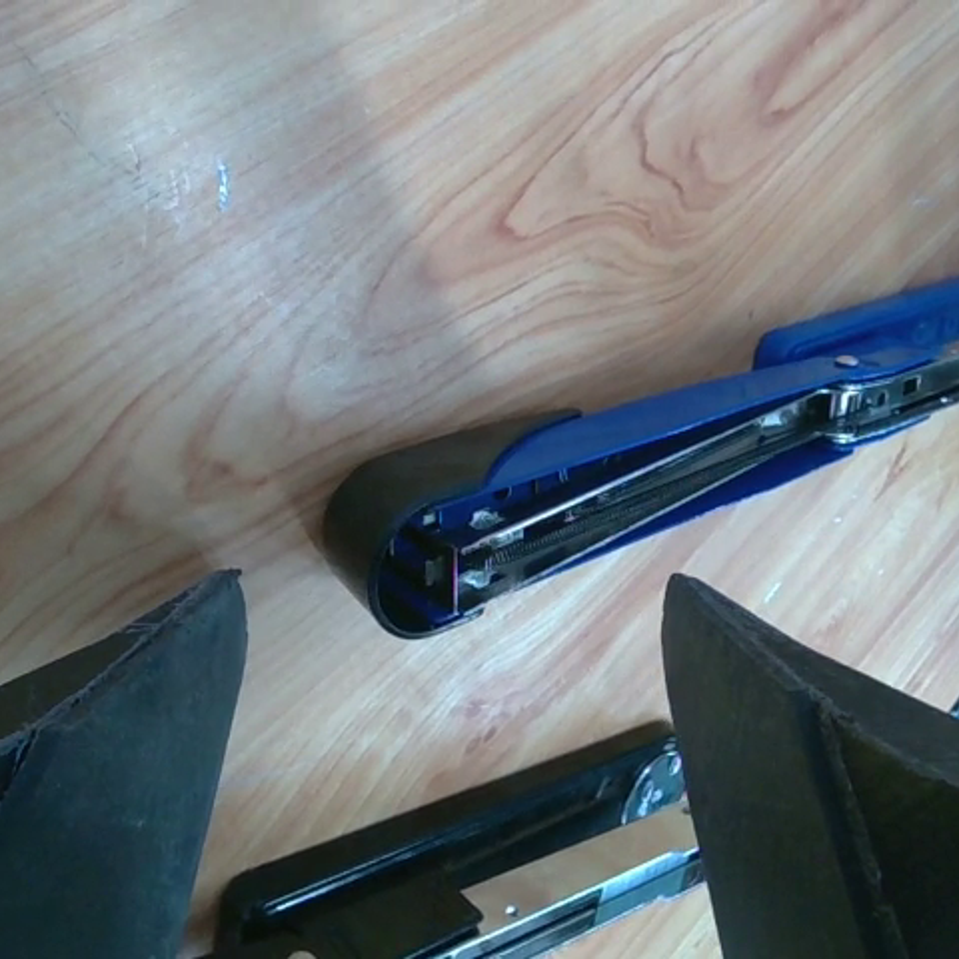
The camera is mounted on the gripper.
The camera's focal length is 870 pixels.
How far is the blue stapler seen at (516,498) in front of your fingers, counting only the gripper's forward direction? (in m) around 0.016 metres
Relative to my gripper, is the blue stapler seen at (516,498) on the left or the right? right
